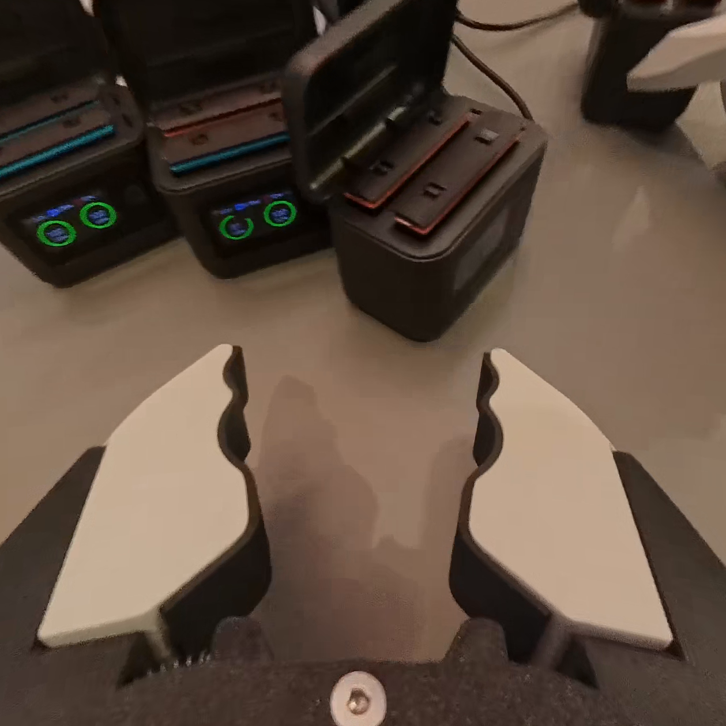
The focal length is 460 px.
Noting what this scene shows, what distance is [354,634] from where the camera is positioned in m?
0.135

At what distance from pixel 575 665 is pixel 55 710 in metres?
0.062

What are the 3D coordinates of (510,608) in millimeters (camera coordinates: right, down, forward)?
(21, 35, 65)

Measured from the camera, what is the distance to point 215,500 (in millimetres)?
76

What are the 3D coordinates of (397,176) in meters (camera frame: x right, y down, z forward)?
(0.011, -0.059, 0.150)

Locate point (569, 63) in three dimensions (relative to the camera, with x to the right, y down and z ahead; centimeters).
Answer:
(11.4, -16.5, 26.3)

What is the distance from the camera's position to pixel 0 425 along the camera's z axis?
0.183 m

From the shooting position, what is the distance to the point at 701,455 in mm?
151

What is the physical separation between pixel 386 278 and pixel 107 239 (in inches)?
5.16

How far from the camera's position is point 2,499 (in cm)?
16.7

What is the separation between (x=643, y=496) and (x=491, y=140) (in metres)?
0.121

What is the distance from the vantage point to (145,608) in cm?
6.0

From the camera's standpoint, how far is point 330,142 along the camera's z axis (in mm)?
152

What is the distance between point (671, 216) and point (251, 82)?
0.187 metres

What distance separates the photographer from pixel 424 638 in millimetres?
133

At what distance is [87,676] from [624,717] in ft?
0.196

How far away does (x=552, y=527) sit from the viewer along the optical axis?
0.238 ft
